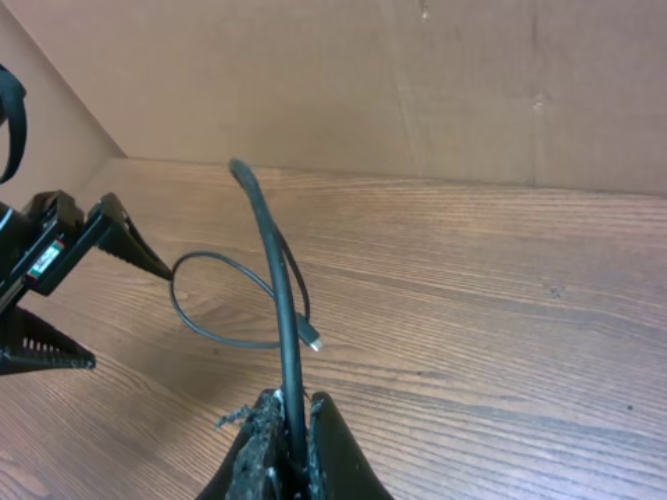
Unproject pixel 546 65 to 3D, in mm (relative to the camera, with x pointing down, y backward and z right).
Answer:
(-174, -435, 200)

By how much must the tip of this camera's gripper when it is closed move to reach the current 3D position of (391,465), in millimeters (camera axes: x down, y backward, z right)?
(162, -318, 58)

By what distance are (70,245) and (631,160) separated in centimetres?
51.9

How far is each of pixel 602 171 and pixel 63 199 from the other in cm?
52.0

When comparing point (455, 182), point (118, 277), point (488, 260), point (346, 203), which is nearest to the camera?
point (488, 260)

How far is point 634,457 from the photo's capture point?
1.184 ft

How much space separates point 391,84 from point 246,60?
0.666ft

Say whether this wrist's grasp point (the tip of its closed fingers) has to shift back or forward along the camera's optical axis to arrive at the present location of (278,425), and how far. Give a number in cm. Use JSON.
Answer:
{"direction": "back", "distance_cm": 2.0}

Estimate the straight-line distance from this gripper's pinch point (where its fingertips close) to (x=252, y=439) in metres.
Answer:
0.027

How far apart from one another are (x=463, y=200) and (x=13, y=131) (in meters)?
0.475

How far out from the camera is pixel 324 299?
1.813ft

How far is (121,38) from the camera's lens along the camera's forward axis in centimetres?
66.6

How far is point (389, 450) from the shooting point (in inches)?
16.57

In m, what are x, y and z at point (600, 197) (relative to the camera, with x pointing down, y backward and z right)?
(-0.058, -0.513, 0.294)

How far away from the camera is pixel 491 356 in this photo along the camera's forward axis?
44.5 centimetres

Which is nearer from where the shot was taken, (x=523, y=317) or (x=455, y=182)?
(x=523, y=317)

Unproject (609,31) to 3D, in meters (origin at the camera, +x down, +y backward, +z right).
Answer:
(-0.185, -0.390, 0.232)

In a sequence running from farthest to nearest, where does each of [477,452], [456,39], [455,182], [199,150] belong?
[199,150]
[455,182]
[456,39]
[477,452]

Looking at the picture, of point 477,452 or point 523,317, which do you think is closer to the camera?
point 477,452

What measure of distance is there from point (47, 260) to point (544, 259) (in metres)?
0.457

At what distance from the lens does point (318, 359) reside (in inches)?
19.83

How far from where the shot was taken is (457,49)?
0.458 metres

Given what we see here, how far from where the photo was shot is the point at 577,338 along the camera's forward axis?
42.9 cm

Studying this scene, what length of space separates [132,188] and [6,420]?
0.458 metres

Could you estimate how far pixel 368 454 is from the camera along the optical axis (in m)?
0.425

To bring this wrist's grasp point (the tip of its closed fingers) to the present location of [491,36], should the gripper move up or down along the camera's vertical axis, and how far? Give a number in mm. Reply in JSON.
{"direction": "up", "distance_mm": 237}

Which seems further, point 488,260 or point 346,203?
point 346,203
